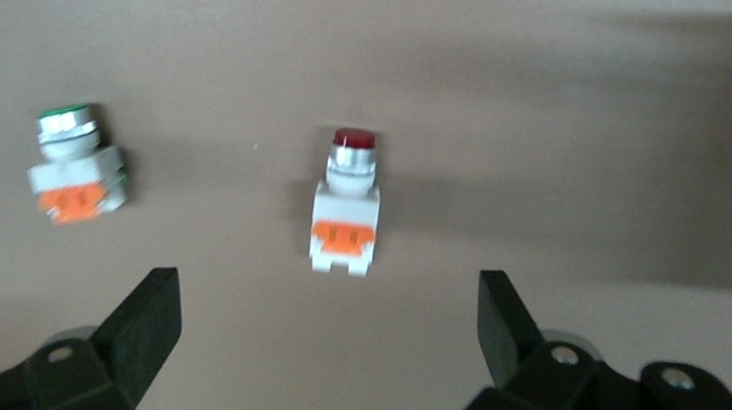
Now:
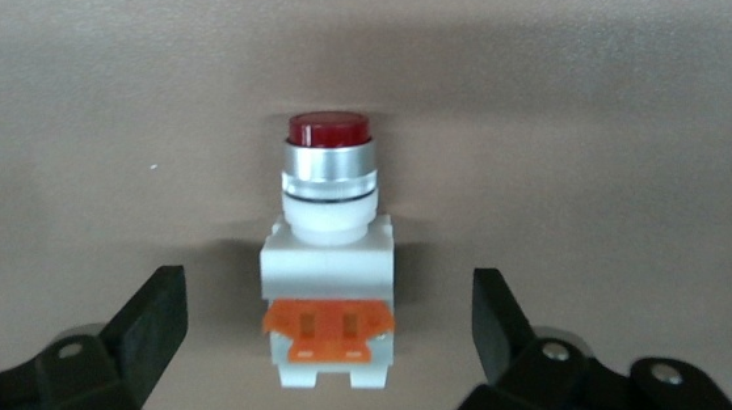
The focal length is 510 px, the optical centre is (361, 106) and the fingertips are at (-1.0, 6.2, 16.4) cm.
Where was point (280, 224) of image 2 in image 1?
[322, 184]
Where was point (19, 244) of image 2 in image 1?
[177, 180]
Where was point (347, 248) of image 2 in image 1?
[356, 199]
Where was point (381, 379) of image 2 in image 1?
[364, 268]
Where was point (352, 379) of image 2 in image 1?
[349, 267]
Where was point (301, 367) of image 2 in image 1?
[325, 256]
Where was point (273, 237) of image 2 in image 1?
[319, 189]
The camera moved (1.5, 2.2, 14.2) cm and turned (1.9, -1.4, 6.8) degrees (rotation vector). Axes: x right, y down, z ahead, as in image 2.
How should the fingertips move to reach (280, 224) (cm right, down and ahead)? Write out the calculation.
Same point in image 1: (322, 184)
Lens distortion: small
Corrected for the turn = (322, 184) rotated by (-1.9, 1.4, -6.8) degrees = (345, 205)
Parallax in x = 345 - 280 = 65 px
Pixels from centre = 345 - 361 = -16 px
Depth = (focal length * move right - pixels from centre * move ahead) / parallax = (510 * 1.5 - (-16) * 14.2) / 65 = (765 - (-227.2)) / 65 = 992.2 / 65 = 15.3 cm
Right of the camera = (x - centre x) * depth / focal length = (280 - 361) * 15.3 / 510 = -2.4 cm
Down from the camera = (y - centre y) * depth / focal length = (224 - 106) * 15.3 / 510 = 3.5 cm
From the fingertips = (right, down, depth) - fingertips = (-2.4, 3.5, 15.3) - (-1.0, 6.2, 16.4) = (-1.4, -2.7, -1.1) cm
Would the fingertips close on that exact spot? no
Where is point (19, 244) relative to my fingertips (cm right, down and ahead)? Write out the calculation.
Same point in image 1: (177, 180)
Lens distortion: small
Corrected for the turn = (177, 180) rotated by (-1.9, 1.4, -6.8) degrees = (201, 217)
Parallax in x = 201 - 19 = 182 px
Pixels from centre = 201 - 361 = -160 px
Depth = (focal length * move right - pixels from centre * move ahead) / parallax = (510 * 1.5 - (-160) * 14.2) / 182 = (765 - (-2272)) / 182 = 3037 / 182 = 16.7 cm
Right of the camera = (x - centre x) * depth / focal length = (19 - 361) * 16.7 / 510 = -11.2 cm
Down from the camera = (y - centre y) * depth / focal length = (244 - 106) * 16.7 / 510 = 4.5 cm
From the fingertips = (right, down, depth) - fingertips = (-11.2, 4.5, 16.7) - (-1.0, 6.2, 16.4) = (-10.2, -1.7, 0.3) cm
Would the fingertips close on that exact spot? no
